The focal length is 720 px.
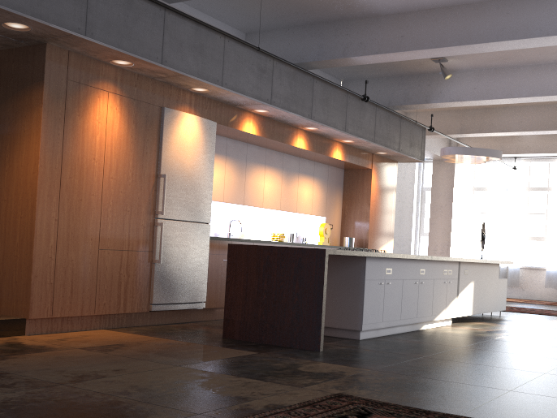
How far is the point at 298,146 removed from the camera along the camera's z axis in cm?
1053

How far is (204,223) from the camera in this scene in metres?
8.76

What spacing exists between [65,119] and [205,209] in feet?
7.41

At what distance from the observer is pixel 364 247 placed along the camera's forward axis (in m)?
12.6

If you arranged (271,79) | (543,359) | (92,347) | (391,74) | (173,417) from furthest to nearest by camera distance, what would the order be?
(391,74), (271,79), (543,359), (92,347), (173,417)

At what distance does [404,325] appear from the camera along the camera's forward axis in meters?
8.78

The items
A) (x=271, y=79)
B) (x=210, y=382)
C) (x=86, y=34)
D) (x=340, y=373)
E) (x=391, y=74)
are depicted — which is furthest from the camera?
(x=391, y=74)

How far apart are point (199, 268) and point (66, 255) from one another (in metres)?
1.96

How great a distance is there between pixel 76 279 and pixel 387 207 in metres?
7.34

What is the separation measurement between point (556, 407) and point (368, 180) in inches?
323

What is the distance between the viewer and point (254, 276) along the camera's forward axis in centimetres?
712

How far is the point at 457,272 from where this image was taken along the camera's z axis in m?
10.2

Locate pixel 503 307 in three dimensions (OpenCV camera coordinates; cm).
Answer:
(385, 169, 1223)

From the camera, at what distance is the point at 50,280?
6803mm

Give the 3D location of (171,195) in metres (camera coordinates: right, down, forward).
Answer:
(-1.21, -0.15, 8.14)

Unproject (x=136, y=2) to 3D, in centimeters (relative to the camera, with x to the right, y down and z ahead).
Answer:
(-137, -199, 703)

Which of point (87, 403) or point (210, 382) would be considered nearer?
point (87, 403)

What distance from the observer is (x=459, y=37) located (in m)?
8.61

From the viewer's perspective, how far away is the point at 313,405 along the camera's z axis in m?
4.21

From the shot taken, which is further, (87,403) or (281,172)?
(281,172)

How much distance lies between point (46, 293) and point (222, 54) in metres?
3.29

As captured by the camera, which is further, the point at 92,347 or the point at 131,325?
the point at 131,325

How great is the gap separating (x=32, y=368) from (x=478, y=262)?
25.3 feet
